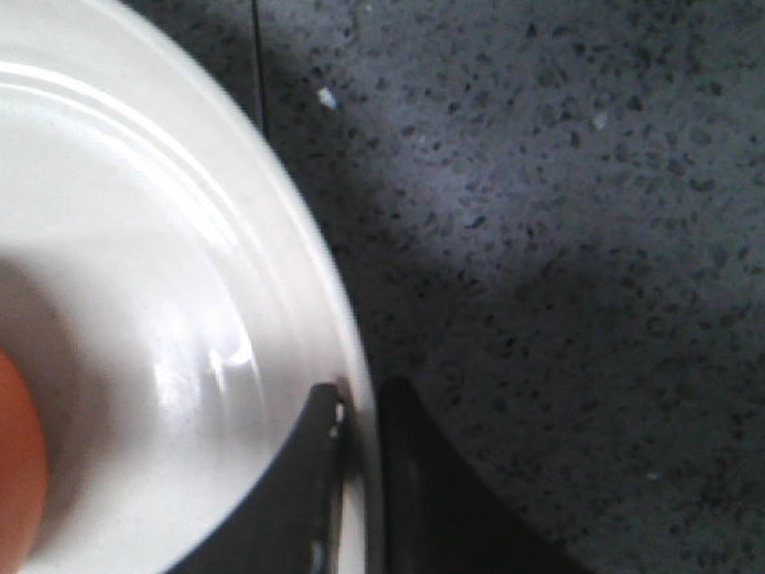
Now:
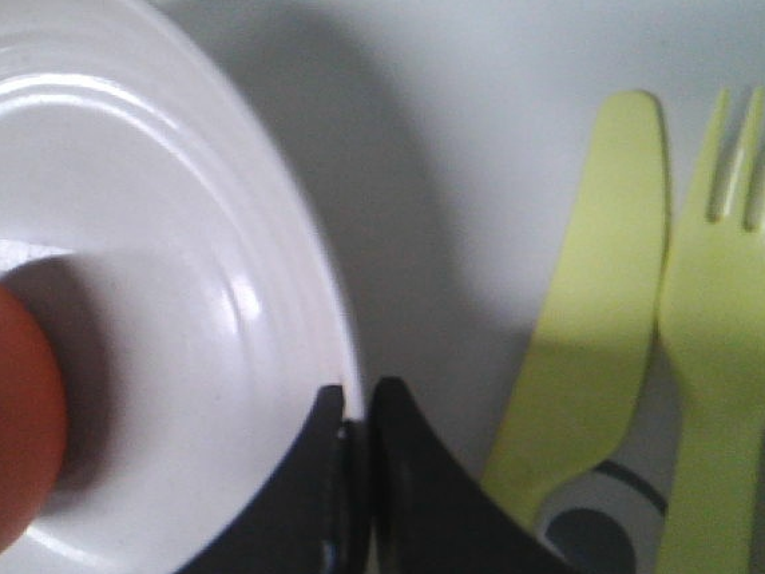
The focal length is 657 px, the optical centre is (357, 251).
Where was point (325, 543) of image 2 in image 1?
on the gripper
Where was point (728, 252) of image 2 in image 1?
out of view
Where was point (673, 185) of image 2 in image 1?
out of view
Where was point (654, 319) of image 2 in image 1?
out of view
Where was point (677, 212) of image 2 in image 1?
out of view
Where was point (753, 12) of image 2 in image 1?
out of view
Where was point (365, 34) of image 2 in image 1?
out of view
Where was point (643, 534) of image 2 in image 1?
out of view
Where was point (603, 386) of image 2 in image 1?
out of view
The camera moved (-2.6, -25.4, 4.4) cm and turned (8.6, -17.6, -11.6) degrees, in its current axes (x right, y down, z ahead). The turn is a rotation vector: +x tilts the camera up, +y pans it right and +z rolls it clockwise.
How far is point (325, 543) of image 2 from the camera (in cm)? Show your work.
Same point in image 1: it moves with the camera, so can't triangulate
Estimated depth ≈ 6.8 cm
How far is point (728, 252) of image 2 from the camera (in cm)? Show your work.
Same point in image 1: out of view, so can't triangulate
Estimated depth ≈ 12.1 cm
